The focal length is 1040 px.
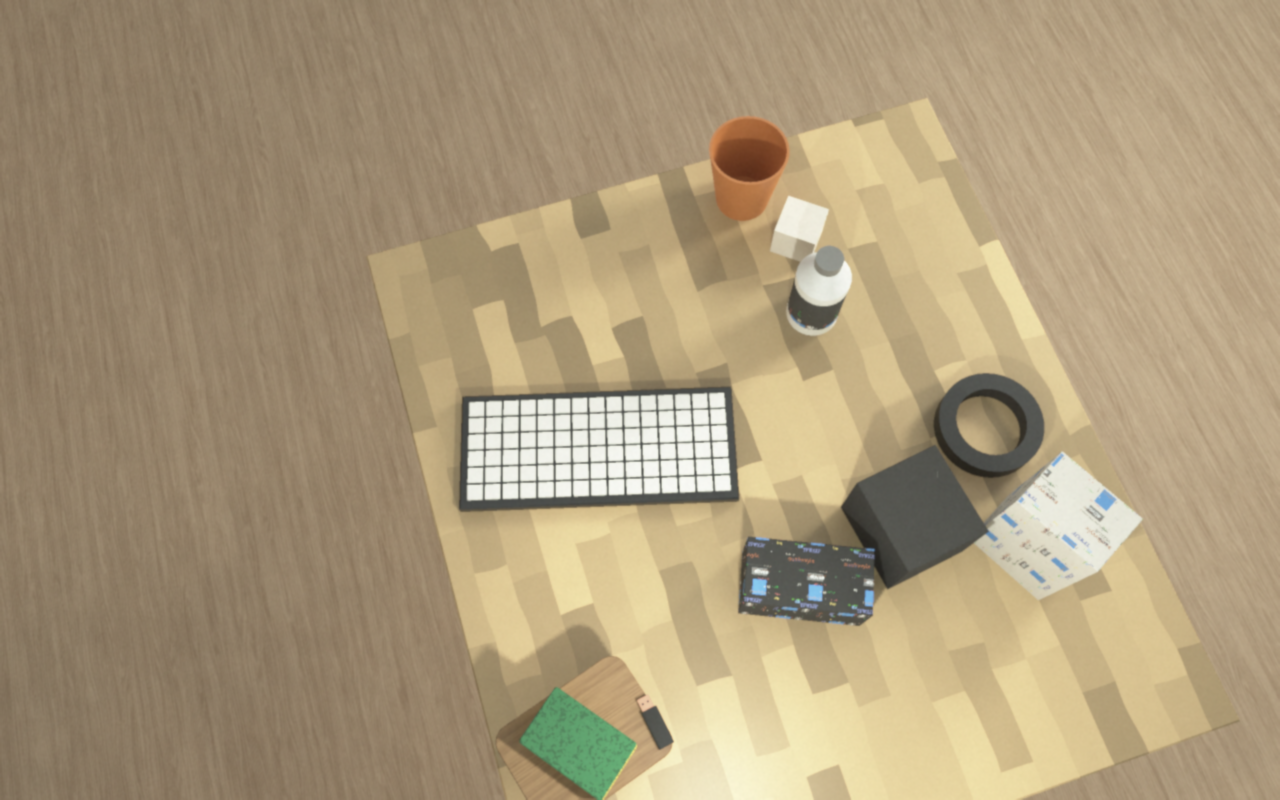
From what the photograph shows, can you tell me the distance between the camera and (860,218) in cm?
124.2

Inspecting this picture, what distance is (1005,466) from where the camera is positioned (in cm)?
110.7

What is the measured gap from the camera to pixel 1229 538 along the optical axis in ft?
6.384

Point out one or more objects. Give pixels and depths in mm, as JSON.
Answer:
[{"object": "plug", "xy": [655, 723], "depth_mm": 951}, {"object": "bottle", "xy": [818, 291], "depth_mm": 1099}]

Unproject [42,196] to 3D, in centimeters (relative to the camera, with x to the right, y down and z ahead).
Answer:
(-128.9, -43.9, 223.3)

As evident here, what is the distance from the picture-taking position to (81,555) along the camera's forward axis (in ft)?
6.419

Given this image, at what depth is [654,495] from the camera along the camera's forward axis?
111.0 centimetres

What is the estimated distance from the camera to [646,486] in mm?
1111

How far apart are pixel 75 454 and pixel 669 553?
1.466m

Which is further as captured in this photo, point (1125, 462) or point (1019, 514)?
point (1125, 462)

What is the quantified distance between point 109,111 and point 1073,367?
2143mm

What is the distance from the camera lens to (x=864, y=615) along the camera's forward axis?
39.81 inches

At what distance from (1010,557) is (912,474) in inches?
5.54

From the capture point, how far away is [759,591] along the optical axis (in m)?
1.017

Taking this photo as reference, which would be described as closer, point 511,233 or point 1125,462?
point 511,233

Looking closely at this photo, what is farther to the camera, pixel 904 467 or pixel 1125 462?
pixel 1125 462

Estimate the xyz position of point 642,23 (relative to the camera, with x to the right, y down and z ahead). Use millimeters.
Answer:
(6, -865, 2378)

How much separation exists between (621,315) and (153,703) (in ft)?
4.120
